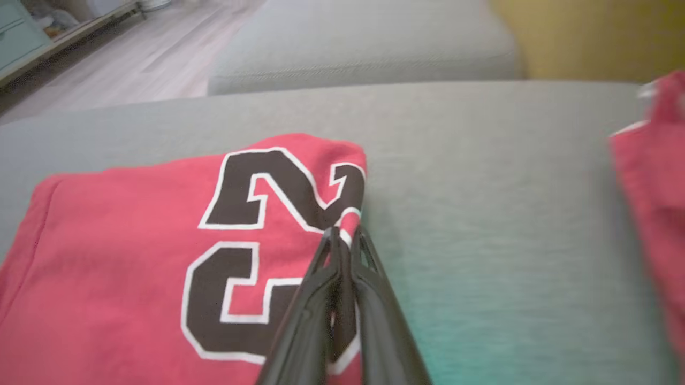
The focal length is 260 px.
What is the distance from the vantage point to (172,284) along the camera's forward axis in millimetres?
113

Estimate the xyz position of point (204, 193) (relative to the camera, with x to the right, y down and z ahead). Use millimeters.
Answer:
(-73, -11, 138)

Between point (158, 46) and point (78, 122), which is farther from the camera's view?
point (158, 46)

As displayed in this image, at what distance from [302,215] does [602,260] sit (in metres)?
0.154

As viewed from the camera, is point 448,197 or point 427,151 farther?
point 427,151

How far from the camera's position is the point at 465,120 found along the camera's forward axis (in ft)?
0.713

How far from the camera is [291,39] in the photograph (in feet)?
1.489

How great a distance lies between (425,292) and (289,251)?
2.76 inches

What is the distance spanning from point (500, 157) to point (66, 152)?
1.331 ft

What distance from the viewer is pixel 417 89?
266 mm

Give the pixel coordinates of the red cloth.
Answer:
(118, 246)

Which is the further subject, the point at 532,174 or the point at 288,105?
the point at 288,105

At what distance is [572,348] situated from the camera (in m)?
0.110

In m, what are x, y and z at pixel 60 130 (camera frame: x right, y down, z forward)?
(-0.342, -0.102, 0.304)

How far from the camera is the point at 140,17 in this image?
239.4cm

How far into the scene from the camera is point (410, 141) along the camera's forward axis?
20.4cm

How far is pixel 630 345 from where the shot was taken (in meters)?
0.108

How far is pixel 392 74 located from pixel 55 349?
0.456m
